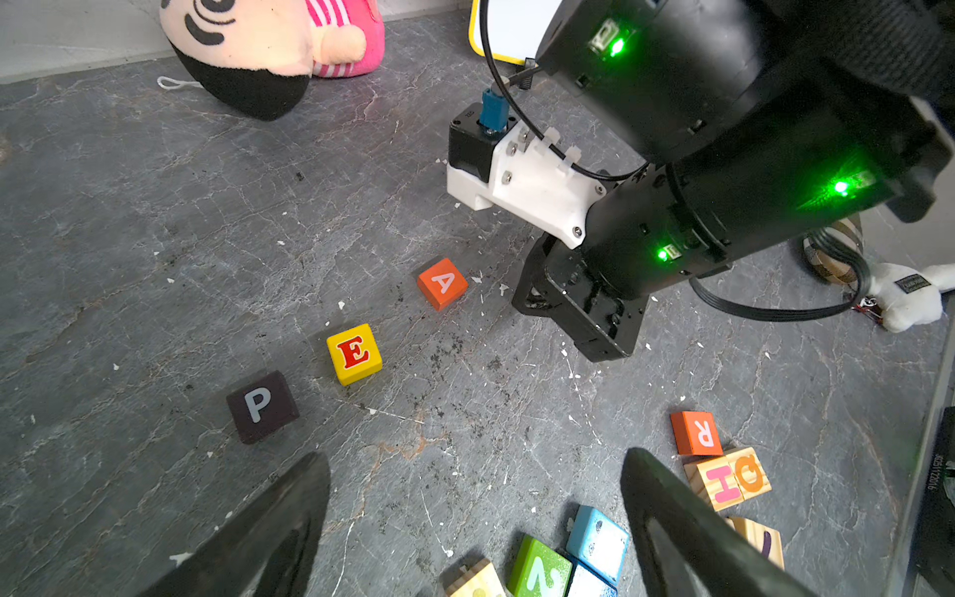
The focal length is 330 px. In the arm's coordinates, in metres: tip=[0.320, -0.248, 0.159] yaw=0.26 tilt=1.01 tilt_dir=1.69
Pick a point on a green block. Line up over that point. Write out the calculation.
Green block: at (542, 570)
Spot straight below the gripper: (429, 483)
Gap right in the picture: about 0.069 m
Gap up in the picture: about -0.043 m
Picture right, in the arm's axes = (cos(yaw), sin(yaw)) = (cos(0.26), sin(0.26)) = (0.966, 0.257)
Picture up, in the arm's axes = (-sin(yaw), cos(yaw)) = (-0.257, 0.966)
Move = gap right * picture right + gap up * picture up = 0.069 * (0.966, 0.257) + (-0.043) * (-0.257, 0.966) = (0.078, -0.024) m
Goal = tip + move = (0.320, -0.248) + (0.078, -0.024) = (0.398, -0.272) m
Distance to move = sqrt(0.078^2 + (-0.024)^2) = 0.082 m
Lined up before moving (within 0.02 m)? 0.082 >= 0.02, so no
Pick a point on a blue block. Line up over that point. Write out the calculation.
Blue block: at (598, 542)
Spot straight below the gripper: (429, 483)
Gap right in the picture: about 0.106 m
Gap up in the picture: about -0.031 m
Picture right, in the arm's axes = (cos(yaw), sin(yaw)) = (cos(0.26), sin(0.26)) = (0.966, 0.257)
Picture up, in the arm's axes = (-sin(yaw), cos(yaw)) = (-0.257, 0.966)
Move = gap right * picture right + gap up * picture up = 0.106 * (0.966, 0.257) + (-0.031) * (-0.257, 0.966) = (0.110, -0.003) m
Goal = tip + move = (0.320, -0.248) + (0.110, -0.003) = (0.430, -0.251) m
Distance to move = sqrt(0.110^2 + (-0.003)^2) = 0.110 m
Lined up before moving (within 0.02 m)? 0.110 >= 0.02, so no
